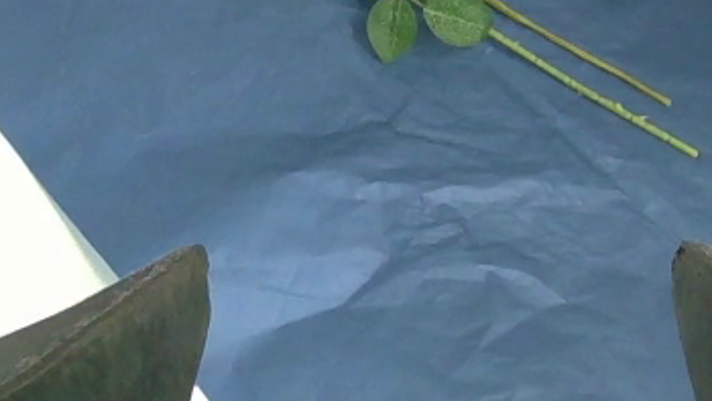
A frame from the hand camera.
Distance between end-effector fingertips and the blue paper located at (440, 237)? Around 30.4 cm to the blue paper.
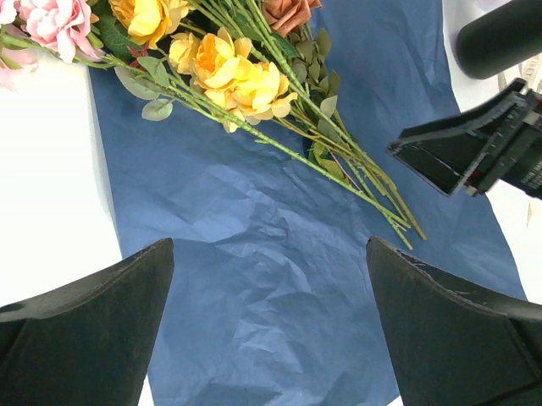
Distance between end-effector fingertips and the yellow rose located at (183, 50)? Around 21.9 cm to the yellow rose located at (183, 50).
